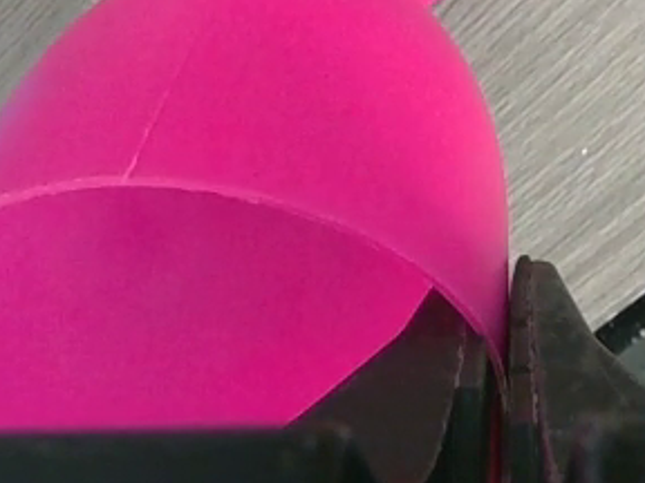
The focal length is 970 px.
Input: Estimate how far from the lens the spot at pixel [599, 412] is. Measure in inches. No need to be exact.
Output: 3 in
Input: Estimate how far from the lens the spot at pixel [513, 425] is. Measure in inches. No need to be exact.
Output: 3 in
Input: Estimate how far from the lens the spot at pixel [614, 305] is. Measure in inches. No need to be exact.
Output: 13 in
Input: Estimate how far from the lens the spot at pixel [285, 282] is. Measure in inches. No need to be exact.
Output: 7 in
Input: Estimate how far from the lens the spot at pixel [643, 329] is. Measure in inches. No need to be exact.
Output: 13 in
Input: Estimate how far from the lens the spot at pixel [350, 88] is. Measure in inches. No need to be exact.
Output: 5 in
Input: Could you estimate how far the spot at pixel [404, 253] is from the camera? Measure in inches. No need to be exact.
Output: 4 in
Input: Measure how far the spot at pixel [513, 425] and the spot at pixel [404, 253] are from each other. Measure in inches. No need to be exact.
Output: 1 in
